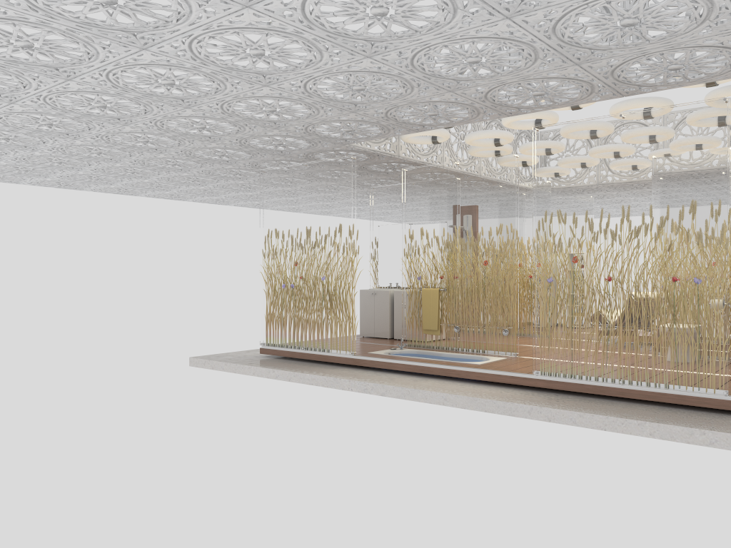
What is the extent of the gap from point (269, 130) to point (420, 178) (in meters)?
2.45

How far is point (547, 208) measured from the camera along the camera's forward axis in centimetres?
654

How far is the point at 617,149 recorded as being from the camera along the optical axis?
20.0 feet

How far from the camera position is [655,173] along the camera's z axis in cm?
587

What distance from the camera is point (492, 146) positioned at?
9845 millimetres

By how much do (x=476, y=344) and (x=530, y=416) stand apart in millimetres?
2567

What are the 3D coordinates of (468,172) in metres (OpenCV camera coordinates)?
(1.39, -1.37, 8.55)

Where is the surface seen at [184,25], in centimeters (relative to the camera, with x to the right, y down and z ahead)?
(-125, -172, 438)

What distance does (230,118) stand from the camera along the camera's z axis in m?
7.03

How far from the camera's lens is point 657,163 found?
5.86m

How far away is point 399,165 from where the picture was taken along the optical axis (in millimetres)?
10151

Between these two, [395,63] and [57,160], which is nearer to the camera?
[395,63]

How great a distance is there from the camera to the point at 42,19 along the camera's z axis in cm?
428

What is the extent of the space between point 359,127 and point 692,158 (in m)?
3.56

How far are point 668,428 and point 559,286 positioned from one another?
179 cm

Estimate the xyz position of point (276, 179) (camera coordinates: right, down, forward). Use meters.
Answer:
(-1.28, -1.37, 9.14)

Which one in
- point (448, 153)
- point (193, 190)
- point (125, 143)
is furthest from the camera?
point (193, 190)

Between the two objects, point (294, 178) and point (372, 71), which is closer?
point (372, 71)

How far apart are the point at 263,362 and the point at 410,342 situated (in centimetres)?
212

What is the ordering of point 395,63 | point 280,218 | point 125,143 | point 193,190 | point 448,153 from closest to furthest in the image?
point 395,63
point 125,143
point 280,218
point 448,153
point 193,190

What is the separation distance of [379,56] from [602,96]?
248 cm

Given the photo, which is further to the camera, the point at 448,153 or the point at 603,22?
the point at 448,153

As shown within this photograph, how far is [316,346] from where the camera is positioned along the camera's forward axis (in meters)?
8.63
